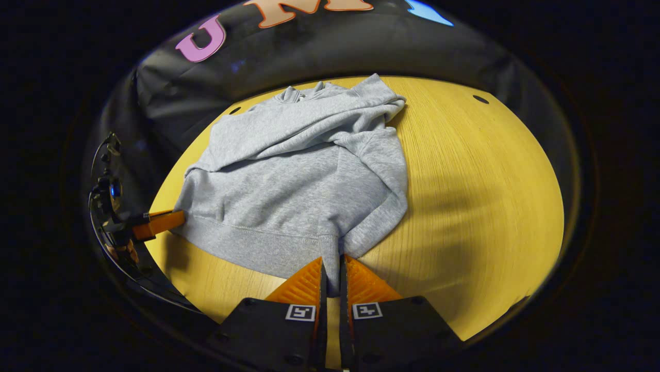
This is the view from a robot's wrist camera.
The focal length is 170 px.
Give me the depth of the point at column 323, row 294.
about 80 millimeters
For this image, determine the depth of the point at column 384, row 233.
about 132 millimeters
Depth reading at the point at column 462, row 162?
about 159 millimeters
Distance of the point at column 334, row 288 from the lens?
about 97 millimeters
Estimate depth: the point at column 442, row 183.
about 151 millimeters
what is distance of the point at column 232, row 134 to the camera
about 246 millimeters
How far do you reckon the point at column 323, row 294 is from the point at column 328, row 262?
about 35 millimeters
